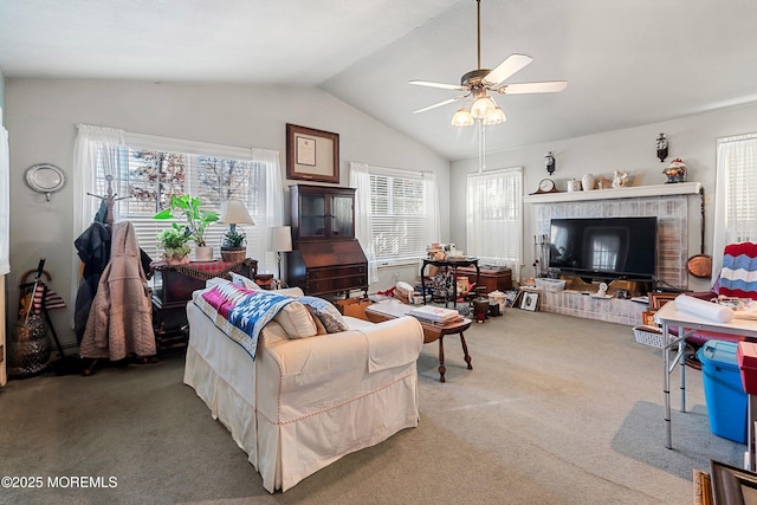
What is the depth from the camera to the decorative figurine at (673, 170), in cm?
430.9
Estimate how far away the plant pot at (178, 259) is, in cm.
343.8
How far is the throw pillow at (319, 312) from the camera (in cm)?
196.9
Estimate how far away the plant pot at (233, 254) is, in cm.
373.8
